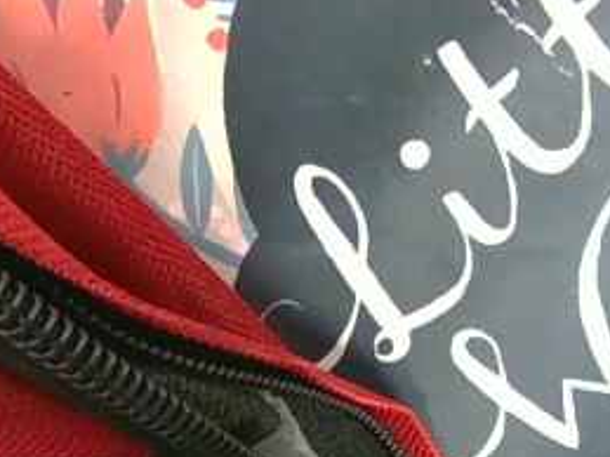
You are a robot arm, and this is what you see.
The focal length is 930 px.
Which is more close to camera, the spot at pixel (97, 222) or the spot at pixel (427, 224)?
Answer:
spot at pixel (97, 222)
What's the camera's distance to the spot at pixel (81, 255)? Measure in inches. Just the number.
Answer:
4.5
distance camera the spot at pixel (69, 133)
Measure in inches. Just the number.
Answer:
4.5
